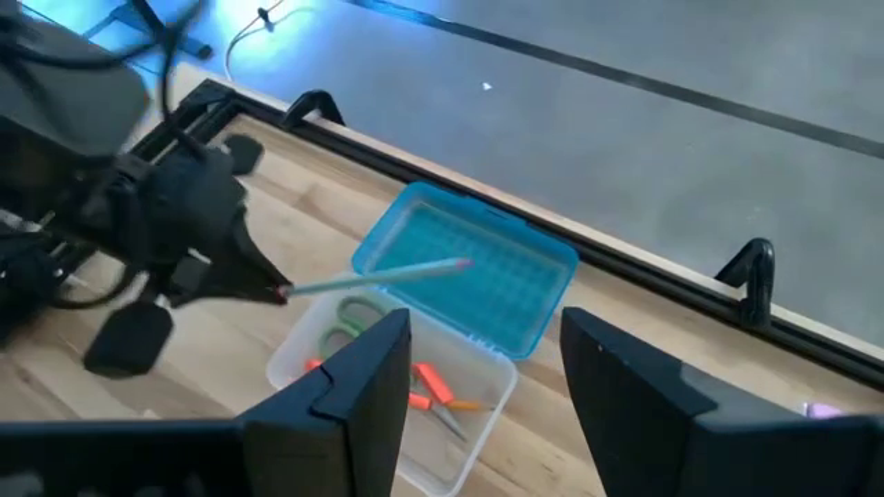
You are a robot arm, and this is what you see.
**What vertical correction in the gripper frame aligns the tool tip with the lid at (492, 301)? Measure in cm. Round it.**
You'd move 16 centimeters down.

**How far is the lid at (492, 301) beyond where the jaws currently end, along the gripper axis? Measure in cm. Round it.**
The lid: 33 centimeters.

